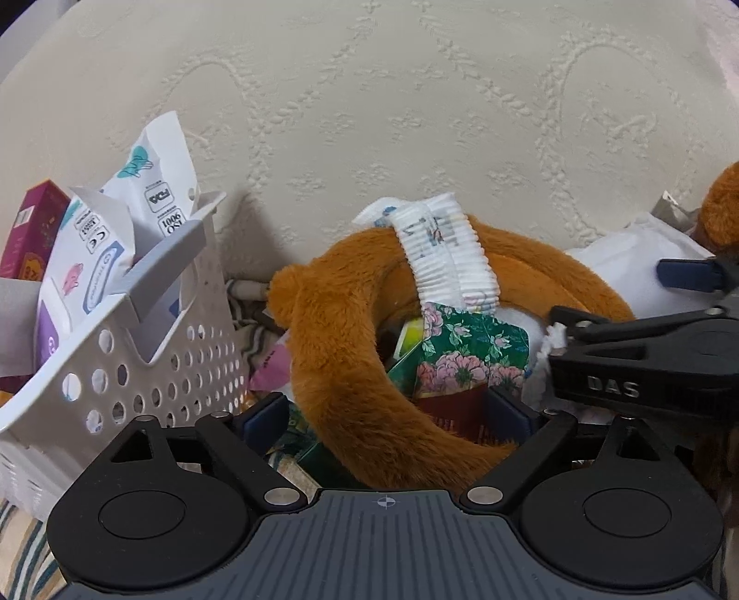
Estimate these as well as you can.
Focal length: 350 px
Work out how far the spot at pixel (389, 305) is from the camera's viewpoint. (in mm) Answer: 169
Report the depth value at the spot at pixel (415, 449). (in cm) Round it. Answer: 11
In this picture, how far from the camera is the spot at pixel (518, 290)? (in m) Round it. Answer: 0.18
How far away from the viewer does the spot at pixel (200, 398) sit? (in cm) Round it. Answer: 16
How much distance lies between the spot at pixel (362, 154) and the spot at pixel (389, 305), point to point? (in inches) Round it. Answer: 6
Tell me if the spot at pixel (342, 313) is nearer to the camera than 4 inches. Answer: No
